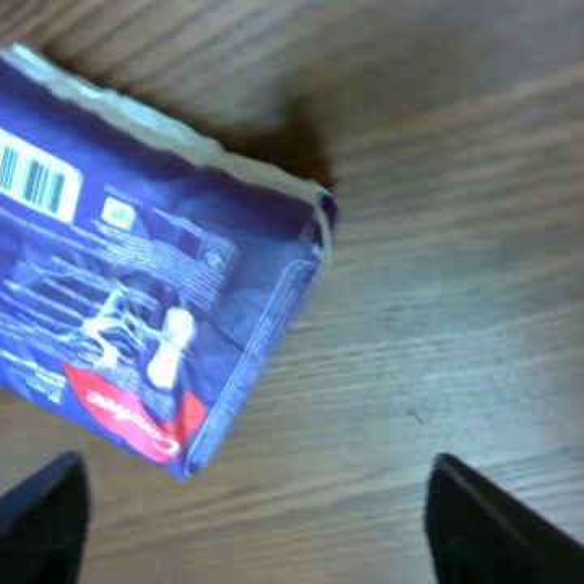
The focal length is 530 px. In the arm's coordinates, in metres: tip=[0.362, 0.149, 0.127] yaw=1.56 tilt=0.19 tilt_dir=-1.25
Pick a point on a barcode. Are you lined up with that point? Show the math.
Barcode: at (26, 172)
Going straight down, the gripper lands at: (302, 280)
Error right in the picture: about -0.086 m
Error up in the picture: about 0.031 m
Picture right, in the arm's axes = (cos(yaw), sin(yaw)) = (cos(1.56), sin(1.56)) = (0.011, 1.000)
Picture up, in the arm's axes = (-sin(yaw), cos(yaw)) = (-1.000, 0.011)
Move = error right * picture right + error up * picture up = -0.086 * (0.011, 1.000) + 0.031 * (-1.000, 0.011) = (-0.032, -0.086) m
Target = tip + move = (0.362, 0.149) + (-0.032, -0.086) = (0.330, 0.063) m
Distance to move = sqrt((-0.032)^2 + (-0.086)^2) = 0.092 m
Lined up (within 0.02 m)? 0.092 >= 0.02, so no
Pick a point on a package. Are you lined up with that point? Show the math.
Package: at (138, 242)
Going straight down, the gripper lands at: (302, 280)
Error right in the picture: about -0.051 m
Error up in the picture: about 0.010 m
Picture right, in the arm's axes = (cos(yaw), sin(yaw)) = (cos(1.56), sin(1.56)) = (0.011, 1.000)
Picture up, in the arm's axes = (-sin(yaw), cos(yaw)) = (-1.000, 0.011)
Move = error right * picture right + error up * picture up = -0.051 * (0.011, 1.000) + 0.010 * (-1.000, 0.011) = (-0.011, -0.051) m
Target = tip + move = (0.362, 0.149) + (-0.011, -0.051) = (0.351, 0.098) m
Distance to move = sqrt((-0.011)^2 + (-0.051)^2) = 0.052 m
Lined up (within 0.02 m)? 0.052 >= 0.02, so no
